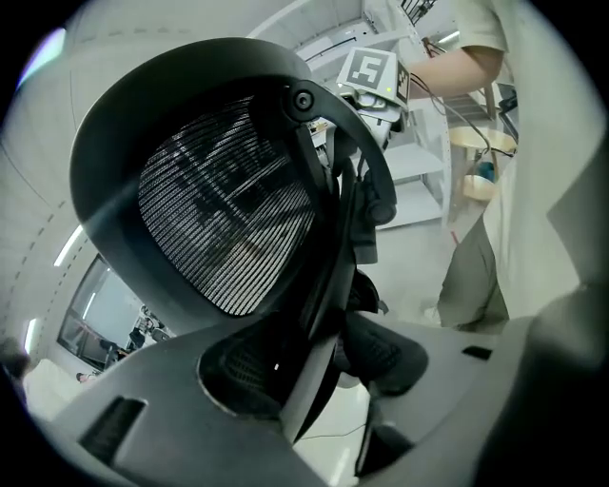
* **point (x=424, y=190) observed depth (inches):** 45.0
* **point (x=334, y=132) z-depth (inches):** 8.4
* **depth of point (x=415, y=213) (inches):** 45.2
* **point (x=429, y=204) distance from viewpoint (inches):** 42.2
